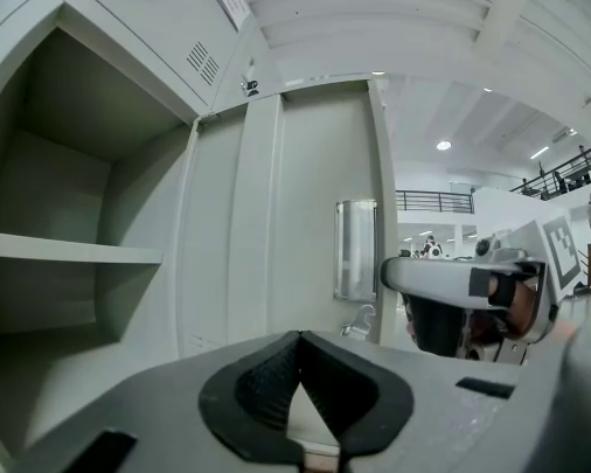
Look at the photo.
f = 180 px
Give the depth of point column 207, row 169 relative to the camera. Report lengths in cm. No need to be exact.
Roughly 22 centimetres

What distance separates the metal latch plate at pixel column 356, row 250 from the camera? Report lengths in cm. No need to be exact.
Roughly 14 centimetres

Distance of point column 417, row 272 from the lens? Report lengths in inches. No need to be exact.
Roughly 4 inches

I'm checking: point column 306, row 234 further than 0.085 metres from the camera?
Yes

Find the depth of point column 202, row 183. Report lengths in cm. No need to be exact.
Roughly 22 centimetres

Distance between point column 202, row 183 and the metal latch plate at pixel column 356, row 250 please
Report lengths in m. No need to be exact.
Roughly 0.21 metres

